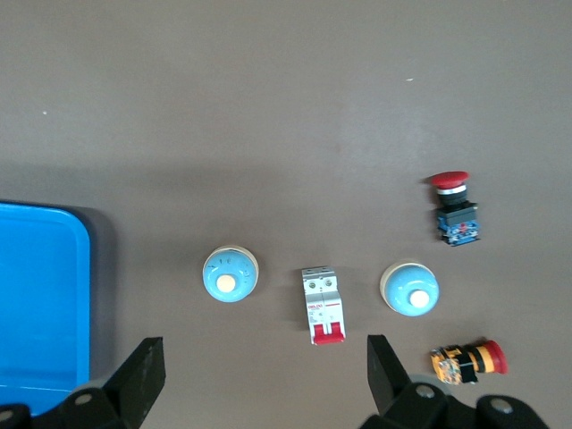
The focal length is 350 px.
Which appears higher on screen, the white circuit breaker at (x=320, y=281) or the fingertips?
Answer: The white circuit breaker at (x=320, y=281).
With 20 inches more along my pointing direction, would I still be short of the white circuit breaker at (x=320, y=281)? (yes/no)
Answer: No.
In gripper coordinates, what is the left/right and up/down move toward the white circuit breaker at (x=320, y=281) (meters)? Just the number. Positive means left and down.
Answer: [-0.047, 0.034]
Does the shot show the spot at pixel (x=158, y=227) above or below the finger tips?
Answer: Above.
